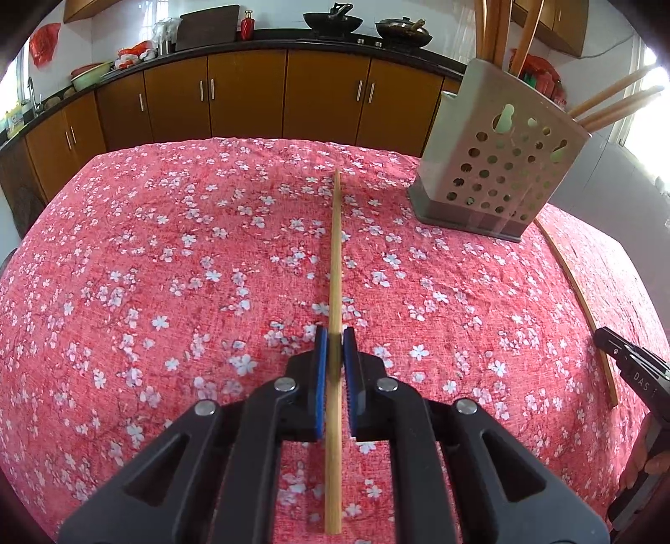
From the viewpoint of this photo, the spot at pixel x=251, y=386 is 10.9 centimetres away.
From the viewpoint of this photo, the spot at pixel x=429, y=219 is 20.8 centimetres away.
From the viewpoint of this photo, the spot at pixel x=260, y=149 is 25.5 centimetres away.
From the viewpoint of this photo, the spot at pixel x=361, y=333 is 13.6 centimetres away.
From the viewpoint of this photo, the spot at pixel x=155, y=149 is 24.4 centimetres away.
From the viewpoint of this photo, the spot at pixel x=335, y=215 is 19.0 centimetres away.
